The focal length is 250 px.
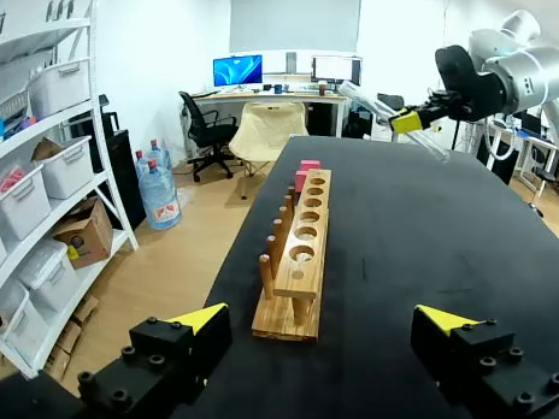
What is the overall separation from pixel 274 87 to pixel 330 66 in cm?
66.5

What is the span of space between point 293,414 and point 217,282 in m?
0.191

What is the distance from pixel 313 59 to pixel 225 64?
1.027m

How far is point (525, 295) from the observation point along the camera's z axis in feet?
0.726

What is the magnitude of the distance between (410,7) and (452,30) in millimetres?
571

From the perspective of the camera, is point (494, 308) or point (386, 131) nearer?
point (494, 308)

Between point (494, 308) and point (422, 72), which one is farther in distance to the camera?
point (422, 72)

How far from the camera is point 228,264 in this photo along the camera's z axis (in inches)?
13.48

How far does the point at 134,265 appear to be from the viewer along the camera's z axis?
140.3 centimetres

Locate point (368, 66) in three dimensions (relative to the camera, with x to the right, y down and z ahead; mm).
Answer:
(962, -1678, 2485)

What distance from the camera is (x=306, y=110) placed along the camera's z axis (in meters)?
2.482

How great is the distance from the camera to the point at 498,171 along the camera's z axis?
6.269 feet

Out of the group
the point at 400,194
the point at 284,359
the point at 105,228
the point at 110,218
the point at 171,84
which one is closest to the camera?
the point at 284,359

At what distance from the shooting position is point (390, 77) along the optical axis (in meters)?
2.475

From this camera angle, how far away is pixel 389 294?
0.277 metres

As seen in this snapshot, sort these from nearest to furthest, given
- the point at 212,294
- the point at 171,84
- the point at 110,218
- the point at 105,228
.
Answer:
1. the point at 212,294
2. the point at 105,228
3. the point at 110,218
4. the point at 171,84

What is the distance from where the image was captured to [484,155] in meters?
2.105

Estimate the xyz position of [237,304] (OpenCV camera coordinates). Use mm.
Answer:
(-52, 110, 282)

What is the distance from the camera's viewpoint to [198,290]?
4.086 ft

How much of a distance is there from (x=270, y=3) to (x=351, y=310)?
3238 millimetres

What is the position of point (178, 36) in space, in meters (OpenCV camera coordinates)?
(-1.173, -1.846, 2.132)

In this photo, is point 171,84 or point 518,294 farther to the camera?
point 171,84

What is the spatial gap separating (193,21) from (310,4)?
134.8cm
